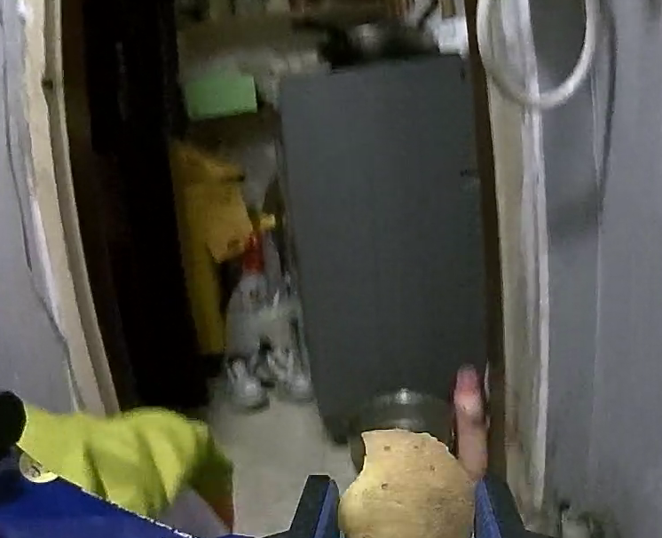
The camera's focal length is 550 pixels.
Can you tell how far the point at 233,65 is from the camera?
=> ~192 cm
How far back from the lens is the point at 330,305?
=> ~116 cm
Depth reading at the point at 410,127?
=> ~111 cm
Range to the point at 443,69?
=> ~110 cm
Could you estimate how far the point at 218,299 is from the camera?
=> ~175 cm
